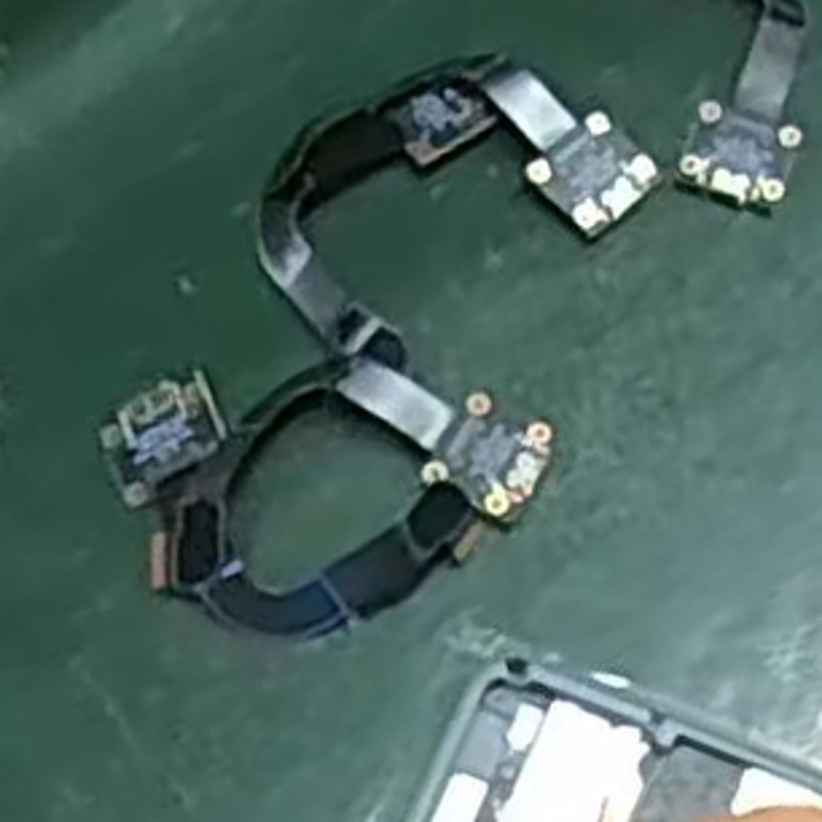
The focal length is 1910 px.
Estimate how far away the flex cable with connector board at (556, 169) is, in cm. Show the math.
Edges: (293, 309), (604, 111)
Physical size ≈ 7.0 cm
Size in pixels = sqrt((604 - 293)^2 + (309 - 111)^2) = 369 px
Depth = focal length * physical size / size in pixels = 1910 * 7.0 / 369 = 36.2 cm
